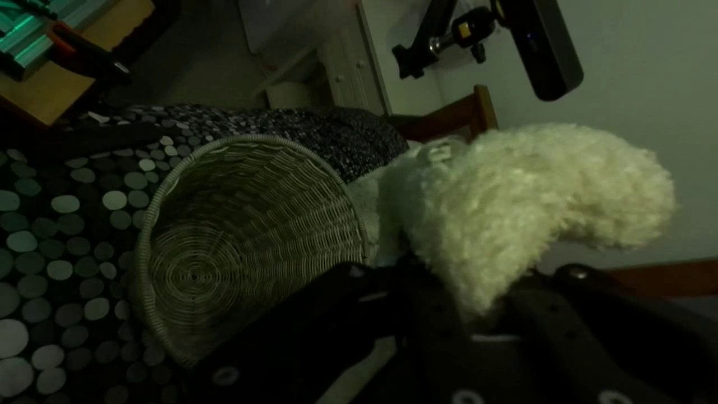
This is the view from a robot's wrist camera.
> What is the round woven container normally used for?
Holding or storing things
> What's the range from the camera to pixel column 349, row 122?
107.2cm.
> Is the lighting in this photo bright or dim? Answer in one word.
Dim
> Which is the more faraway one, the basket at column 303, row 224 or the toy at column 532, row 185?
The basket.
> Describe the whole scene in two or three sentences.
A dark gripper is at the bottom of the view, with a fluffy, cream-coloured object by its jaws. Beside it is an open woven basket on a dark fabric with a pattern of pale dots. Behind them are a pale wall, some furniture and a black device on a mount.
